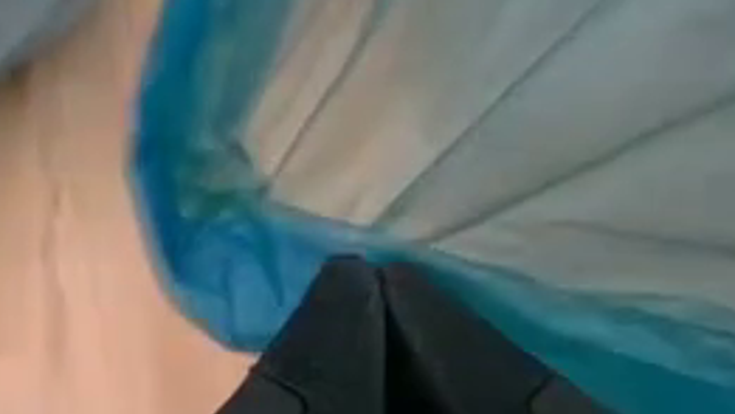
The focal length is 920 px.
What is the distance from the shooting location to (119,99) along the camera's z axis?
45.7 cm

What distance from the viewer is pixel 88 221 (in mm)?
408

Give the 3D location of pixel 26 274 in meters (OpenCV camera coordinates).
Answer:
(-0.148, 0.029, 0.388)

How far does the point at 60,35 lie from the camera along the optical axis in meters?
0.473

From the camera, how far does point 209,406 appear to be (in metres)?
0.358

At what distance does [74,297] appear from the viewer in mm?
383

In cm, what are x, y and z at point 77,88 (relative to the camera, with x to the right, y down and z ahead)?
(-15.0, -6.1, 45.9)

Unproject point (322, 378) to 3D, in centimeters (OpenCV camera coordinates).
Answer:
(-0.4, 1.4, 7.3)

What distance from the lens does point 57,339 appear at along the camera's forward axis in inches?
14.58

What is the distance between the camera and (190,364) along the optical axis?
14.49 inches

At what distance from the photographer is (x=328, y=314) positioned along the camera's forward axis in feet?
0.287

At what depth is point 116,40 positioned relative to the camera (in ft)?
1.589
